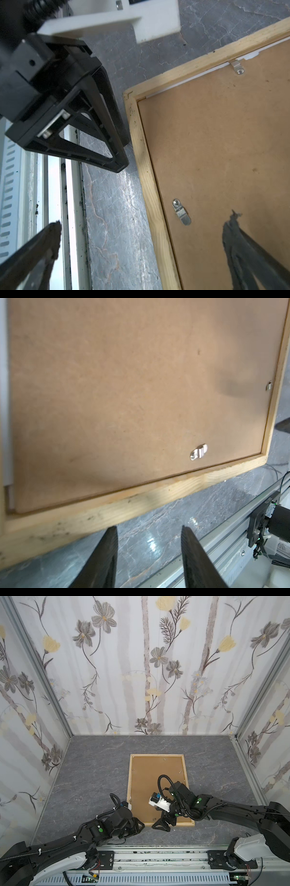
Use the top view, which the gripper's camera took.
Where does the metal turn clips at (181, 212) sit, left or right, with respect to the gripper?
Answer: right
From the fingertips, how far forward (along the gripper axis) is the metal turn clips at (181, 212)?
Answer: approx. 46 mm
